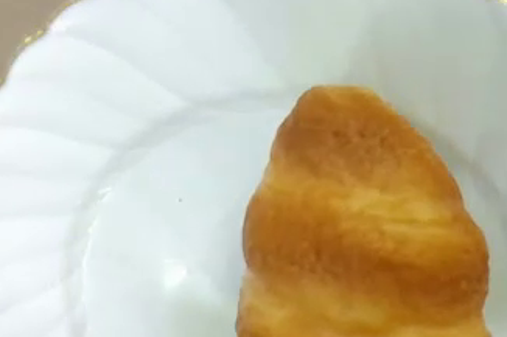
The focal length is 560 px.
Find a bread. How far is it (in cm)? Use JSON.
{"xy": [366, 300], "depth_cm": 9.2}
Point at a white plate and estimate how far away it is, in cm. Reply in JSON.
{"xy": [118, 198], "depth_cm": 15.3}
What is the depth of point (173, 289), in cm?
16.1
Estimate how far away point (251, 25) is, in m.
0.133
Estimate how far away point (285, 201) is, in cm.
9.9
